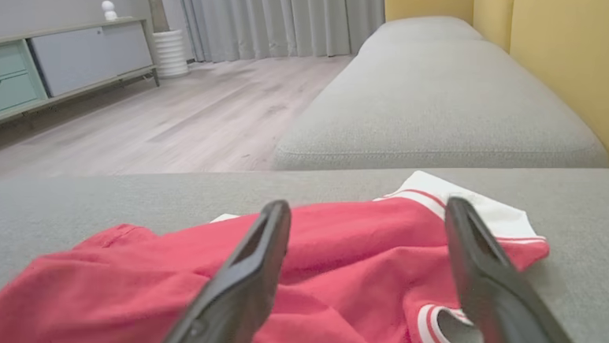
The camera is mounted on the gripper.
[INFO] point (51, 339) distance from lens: 0.204 meters
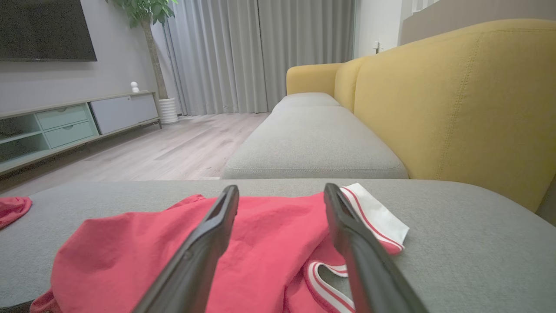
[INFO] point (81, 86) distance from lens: 2.177 meters
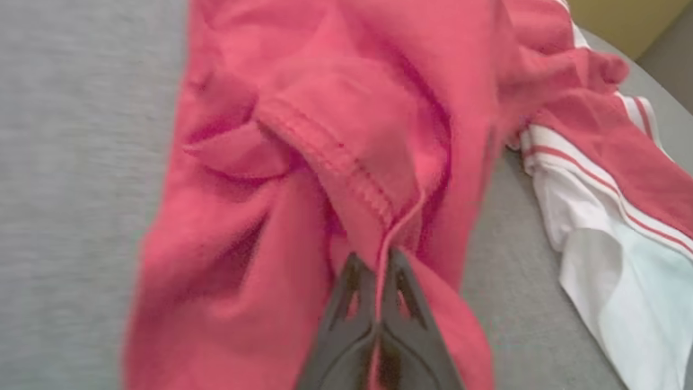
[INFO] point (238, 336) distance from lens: 0.119 meters
